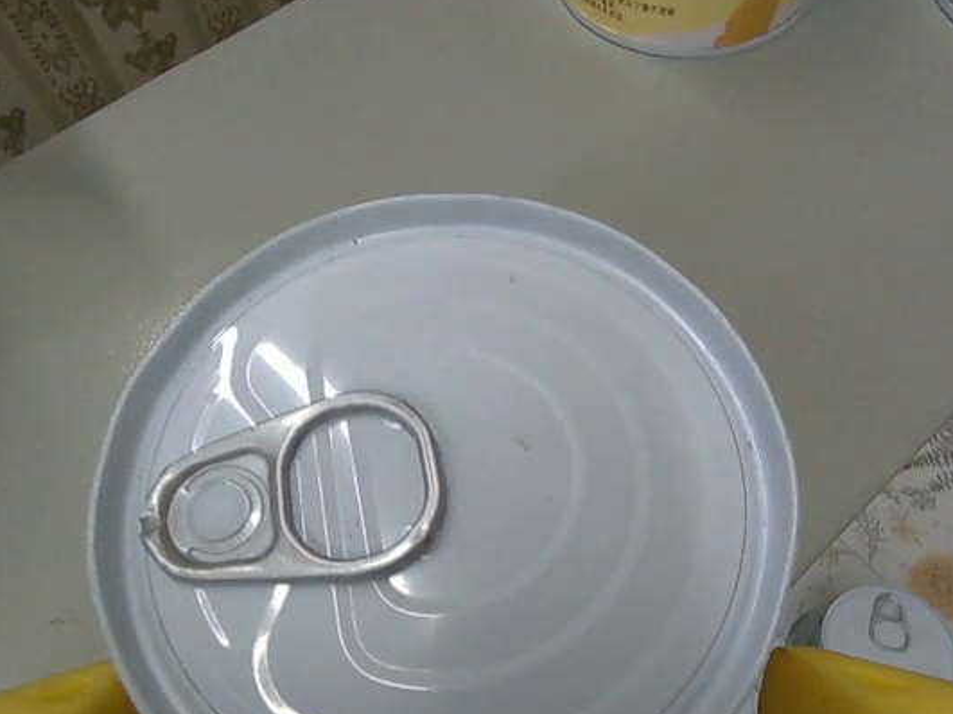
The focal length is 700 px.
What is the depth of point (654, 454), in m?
0.081
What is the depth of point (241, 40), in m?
0.205
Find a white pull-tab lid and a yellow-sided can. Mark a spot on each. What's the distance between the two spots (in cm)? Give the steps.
White pull-tab lid: pixel (498, 689), depth ≈ 7.2 cm
Yellow-sided can: pixel (681, 24), depth ≈ 18.4 cm
Offset in the image plane ≈ 14.3 cm
Depth offset = 18.4 - 7.2 = 11.2 cm
Distance = √(offset in the image plane² + depth offset²) = √(14.3² + 11.2²) = 18.2 cm
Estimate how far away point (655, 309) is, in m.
0.086
